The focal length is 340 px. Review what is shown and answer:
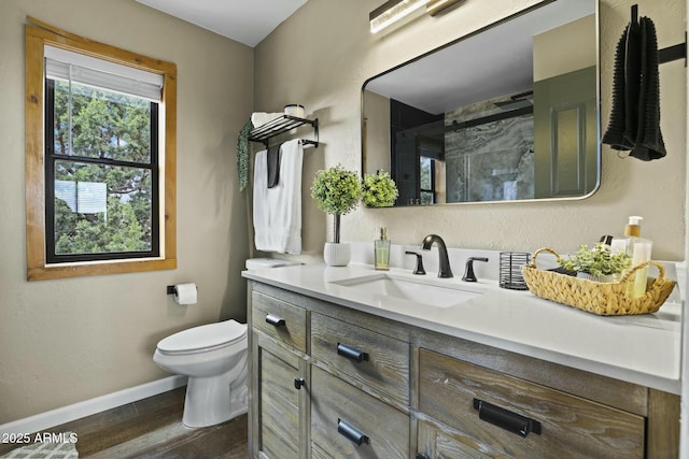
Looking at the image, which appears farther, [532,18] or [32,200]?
[32,200]

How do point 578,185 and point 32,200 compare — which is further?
point 32,200

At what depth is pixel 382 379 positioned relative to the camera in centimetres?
89

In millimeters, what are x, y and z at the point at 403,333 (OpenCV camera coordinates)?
(146, 261, 840)

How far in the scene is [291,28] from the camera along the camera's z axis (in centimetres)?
228

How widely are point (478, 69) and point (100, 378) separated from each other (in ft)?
8.56

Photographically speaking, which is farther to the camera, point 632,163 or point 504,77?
point 504,77

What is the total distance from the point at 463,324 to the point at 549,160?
73 cm

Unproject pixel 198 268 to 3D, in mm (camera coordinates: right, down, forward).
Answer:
(-1048, 278, 2418)

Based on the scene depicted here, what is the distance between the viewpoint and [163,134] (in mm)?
2273

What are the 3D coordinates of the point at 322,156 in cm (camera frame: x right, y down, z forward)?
(-13, -44, 204)

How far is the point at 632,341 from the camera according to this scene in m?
0.62

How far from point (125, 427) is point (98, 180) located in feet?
4.84

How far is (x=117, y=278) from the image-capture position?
2102 mm

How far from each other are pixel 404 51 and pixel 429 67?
170 millimetres

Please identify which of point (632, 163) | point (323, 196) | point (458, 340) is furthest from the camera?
point (323, 196)

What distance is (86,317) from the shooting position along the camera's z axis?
6.53 ft

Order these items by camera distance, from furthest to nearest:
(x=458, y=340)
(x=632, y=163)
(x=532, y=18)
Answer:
(x=532, y=18) > (x=632, y=163) > (x=458, y=340)

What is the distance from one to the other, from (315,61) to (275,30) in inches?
25.0

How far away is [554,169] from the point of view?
112cm

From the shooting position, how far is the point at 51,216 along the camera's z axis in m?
1.95

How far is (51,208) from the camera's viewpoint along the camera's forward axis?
1942 millimetres

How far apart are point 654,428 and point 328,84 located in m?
1.95
